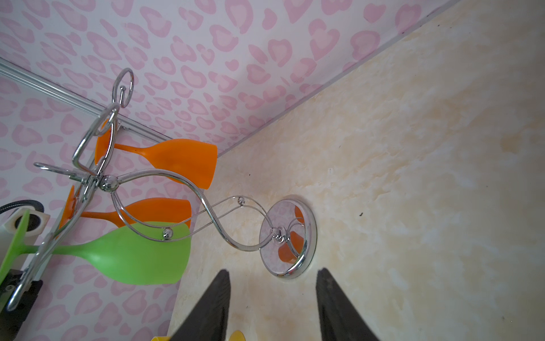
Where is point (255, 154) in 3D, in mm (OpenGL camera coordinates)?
(-51, 53, -623)

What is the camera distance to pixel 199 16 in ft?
1.350

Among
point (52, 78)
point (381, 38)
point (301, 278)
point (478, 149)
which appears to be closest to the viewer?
point (478, 149)

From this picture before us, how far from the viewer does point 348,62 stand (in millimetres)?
446

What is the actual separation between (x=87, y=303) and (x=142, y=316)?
17.7cm

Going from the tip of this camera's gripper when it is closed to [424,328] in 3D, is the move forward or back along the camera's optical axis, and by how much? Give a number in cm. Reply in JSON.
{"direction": "forward", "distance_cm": 11.3}

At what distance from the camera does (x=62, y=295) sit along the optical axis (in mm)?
580

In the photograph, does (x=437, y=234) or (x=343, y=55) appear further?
(x=343, y=55)

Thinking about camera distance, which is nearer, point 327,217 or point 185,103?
point 327,217

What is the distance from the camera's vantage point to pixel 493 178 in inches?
8.18

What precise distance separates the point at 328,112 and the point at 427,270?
0.320 m

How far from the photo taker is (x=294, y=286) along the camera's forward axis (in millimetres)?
346

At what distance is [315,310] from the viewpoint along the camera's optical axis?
0.997ft

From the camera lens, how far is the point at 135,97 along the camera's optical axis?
65.7 cm

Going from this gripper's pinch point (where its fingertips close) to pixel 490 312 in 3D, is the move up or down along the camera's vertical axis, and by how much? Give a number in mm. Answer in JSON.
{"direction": "down", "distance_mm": 74}

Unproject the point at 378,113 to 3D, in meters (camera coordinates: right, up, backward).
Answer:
(0.191, 0.096, -0.338)

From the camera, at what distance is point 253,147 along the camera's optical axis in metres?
0.648

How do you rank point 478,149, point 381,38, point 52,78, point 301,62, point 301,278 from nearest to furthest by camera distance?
point 478,149 < point 301,278 < point 381,38 < point 301,62 < point 52,78

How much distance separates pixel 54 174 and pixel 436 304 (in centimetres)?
98.9

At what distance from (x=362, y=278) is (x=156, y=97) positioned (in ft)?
2.415

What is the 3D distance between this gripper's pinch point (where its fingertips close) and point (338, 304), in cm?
3.6

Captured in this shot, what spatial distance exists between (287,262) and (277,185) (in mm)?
178

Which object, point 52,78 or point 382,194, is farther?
point 52,78

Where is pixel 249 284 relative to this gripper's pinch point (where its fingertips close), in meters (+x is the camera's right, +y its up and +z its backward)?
(-0.047, -0.190, -0.340)

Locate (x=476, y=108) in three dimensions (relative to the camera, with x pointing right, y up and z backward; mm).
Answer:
(259, 74, -239)

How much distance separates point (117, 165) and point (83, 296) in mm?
416

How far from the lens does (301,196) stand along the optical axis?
0.409 meters
